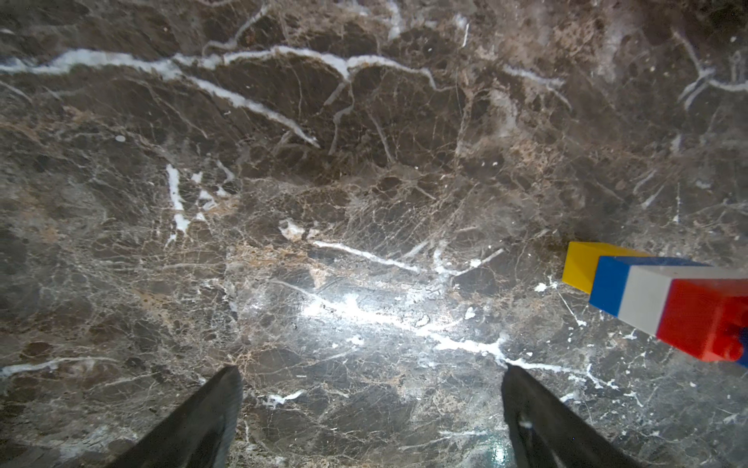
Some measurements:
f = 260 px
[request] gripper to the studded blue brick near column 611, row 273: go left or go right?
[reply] Right.
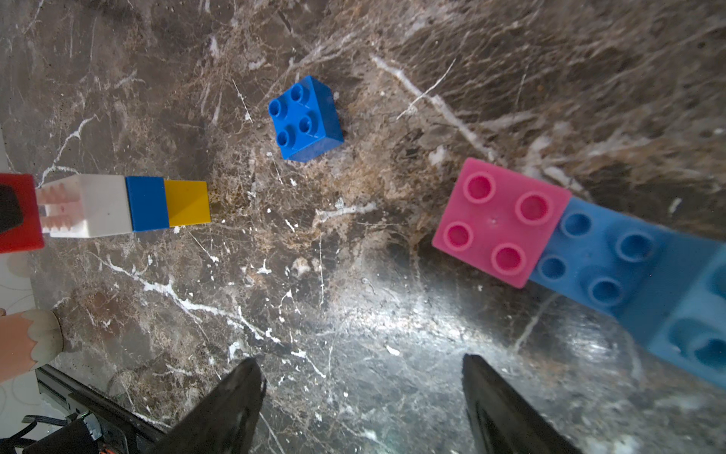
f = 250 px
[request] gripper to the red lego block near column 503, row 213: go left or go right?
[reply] Right.
